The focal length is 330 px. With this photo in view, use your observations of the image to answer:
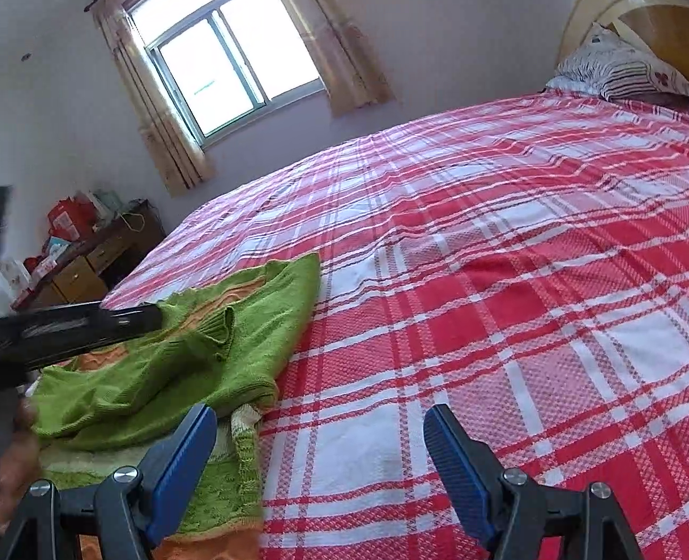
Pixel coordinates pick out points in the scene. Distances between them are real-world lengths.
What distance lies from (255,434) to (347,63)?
1.914 metres

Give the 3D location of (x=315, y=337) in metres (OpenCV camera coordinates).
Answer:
(-0.019, 0.039, 0.217)

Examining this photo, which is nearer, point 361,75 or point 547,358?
point 547,358

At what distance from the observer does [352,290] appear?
0.250 metres

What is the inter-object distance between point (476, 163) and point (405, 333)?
0.319 metres

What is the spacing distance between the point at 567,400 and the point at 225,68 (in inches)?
91.82

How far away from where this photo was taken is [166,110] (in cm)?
167.3

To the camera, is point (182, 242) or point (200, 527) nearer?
point (200, 527)

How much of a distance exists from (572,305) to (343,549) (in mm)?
162

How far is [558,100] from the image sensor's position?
0.701 meters

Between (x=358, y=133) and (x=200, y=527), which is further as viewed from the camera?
(x=358, y=133)

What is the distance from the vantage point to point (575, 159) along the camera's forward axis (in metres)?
0.306

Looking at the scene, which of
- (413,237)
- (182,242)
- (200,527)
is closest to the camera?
(200,527)

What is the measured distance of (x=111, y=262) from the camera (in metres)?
1.617

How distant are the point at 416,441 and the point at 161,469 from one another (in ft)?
0.329

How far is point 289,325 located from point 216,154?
2.095 m

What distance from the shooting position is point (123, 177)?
6.414 ft

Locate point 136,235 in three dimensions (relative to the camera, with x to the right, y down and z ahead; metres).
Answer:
(-1.388, -0.342, 1.880)

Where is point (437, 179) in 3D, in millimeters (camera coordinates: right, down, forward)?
(118, -129, 392)

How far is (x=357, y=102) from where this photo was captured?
1668 millimetres

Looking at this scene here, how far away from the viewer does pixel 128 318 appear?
0.533 ft

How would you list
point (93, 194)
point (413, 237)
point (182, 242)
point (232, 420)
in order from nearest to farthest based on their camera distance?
point (232, 420)
point (413, 237)
point (182, 242)
point (93, 194)

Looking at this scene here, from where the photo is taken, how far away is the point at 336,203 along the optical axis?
47.0cm
